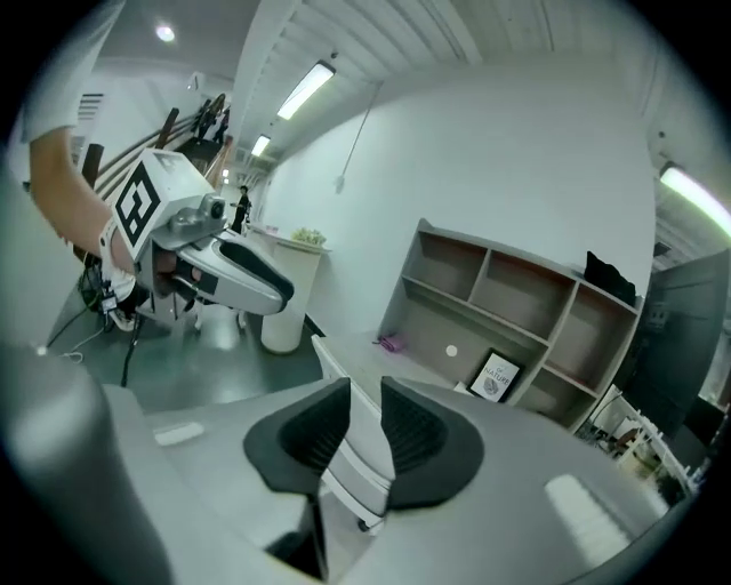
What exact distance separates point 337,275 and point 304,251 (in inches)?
14.86

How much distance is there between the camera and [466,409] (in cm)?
6.0

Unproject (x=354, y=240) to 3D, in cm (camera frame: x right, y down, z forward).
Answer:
(-7.7, -36.5, 115.5)

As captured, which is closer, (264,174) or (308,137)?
(308,137)

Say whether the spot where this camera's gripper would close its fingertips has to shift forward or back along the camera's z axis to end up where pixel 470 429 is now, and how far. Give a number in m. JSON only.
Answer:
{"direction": "back", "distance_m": 0.057}

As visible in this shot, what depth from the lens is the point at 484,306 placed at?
0.605 meters

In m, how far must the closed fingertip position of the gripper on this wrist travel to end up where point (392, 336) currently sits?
0.772

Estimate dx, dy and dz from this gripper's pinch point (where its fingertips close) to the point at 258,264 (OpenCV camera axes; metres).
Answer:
(-0.116, -0.086, 0.072)

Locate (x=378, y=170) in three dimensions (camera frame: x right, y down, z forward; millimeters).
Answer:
(87, -842, 1036)

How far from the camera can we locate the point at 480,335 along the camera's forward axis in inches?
24.01

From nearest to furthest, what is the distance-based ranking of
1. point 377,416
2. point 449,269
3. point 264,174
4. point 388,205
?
point 377,416 → point 449,269 → point 388,205 → point 264,174

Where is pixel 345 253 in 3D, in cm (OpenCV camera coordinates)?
(-14.7, -29.1, 121.7)

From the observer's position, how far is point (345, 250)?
121.9 centimetres

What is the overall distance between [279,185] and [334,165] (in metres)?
2.023

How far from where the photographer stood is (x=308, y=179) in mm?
1817

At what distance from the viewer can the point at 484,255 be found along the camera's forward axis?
583 mm

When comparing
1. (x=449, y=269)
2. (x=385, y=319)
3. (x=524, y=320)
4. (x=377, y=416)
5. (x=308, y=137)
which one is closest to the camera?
(x=377, y=416)

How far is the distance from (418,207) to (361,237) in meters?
0.425

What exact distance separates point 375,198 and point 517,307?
3.267ft

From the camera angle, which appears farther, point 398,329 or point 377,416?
point 398,329

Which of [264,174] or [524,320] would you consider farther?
[264,174]

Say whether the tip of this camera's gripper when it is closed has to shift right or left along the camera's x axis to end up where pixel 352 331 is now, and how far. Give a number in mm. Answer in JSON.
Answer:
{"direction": "left", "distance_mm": 82}

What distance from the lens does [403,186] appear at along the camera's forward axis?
0.892 meters

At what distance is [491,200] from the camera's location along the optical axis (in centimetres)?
57.9

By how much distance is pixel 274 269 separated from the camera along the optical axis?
18.0 cm

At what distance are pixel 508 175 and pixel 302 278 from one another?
116.7cm

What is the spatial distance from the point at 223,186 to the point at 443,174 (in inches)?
259.29
